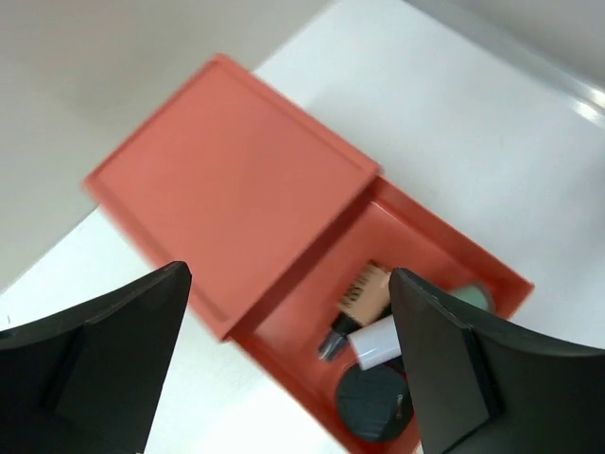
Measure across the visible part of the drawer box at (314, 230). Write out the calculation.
Physical size ≈ 18.3 cm
Edges: (230, 338), (369, 160)
Apparent size = √((369 − 230)² + (338 − 160)²) = 226 px
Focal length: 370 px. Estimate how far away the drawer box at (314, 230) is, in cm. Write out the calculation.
Depth = focal length × physical size / apparent size = 370 × 18.3 / 226 = 30.0 cm
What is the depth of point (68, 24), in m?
0.384
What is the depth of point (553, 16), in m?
0.551
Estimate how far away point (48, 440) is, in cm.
7.3
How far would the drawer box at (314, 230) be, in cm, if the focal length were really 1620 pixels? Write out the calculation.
Depth = focal length × physical size / apparent size = 1620 × 18.3 / 226 = 131.2 cm
